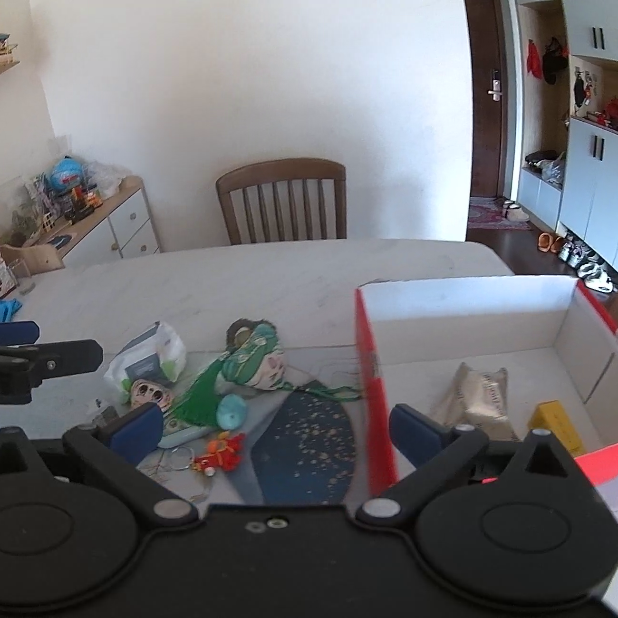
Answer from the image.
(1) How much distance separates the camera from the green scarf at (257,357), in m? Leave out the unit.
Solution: 0.373
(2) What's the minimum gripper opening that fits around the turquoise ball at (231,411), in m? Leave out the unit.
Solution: 0.032
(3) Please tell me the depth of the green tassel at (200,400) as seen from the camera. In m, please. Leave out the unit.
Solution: 0.366
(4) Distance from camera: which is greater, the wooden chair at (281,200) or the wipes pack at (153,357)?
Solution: wooden chair
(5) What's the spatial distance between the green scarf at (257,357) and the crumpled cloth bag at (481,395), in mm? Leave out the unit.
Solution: 231
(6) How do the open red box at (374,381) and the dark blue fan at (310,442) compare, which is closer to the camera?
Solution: open red box
